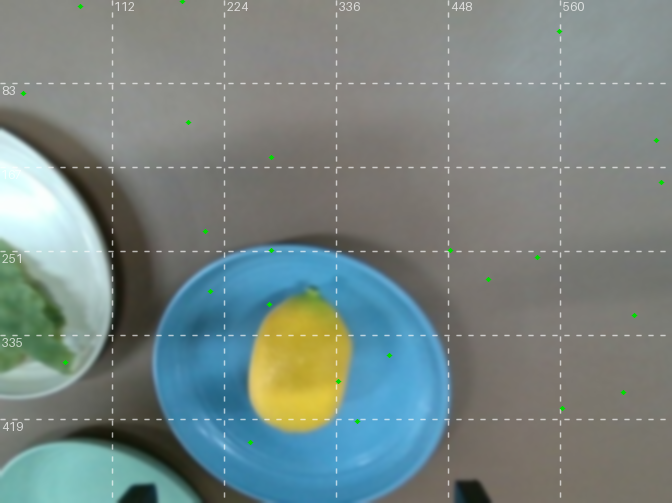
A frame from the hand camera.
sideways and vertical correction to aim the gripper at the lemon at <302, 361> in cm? 1.0 to the left, 1.4 up
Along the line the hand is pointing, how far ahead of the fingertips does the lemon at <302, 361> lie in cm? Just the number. 12.2
